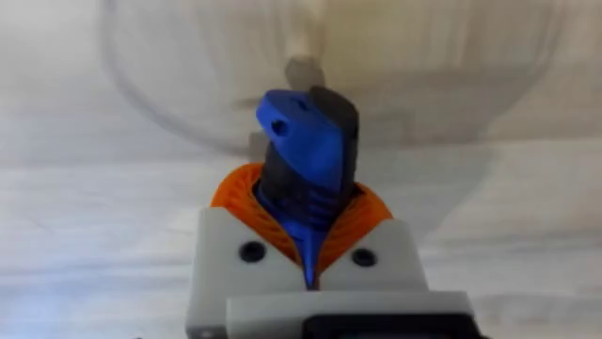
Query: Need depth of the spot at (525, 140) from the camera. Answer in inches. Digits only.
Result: 8.1
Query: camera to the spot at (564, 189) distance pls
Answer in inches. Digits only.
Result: 9.0
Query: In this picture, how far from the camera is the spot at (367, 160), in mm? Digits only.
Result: 212
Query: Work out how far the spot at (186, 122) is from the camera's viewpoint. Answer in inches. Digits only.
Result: 7.6
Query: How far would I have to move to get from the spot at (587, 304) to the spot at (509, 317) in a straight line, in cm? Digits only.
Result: 6.5
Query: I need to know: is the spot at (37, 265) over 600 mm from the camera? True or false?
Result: false
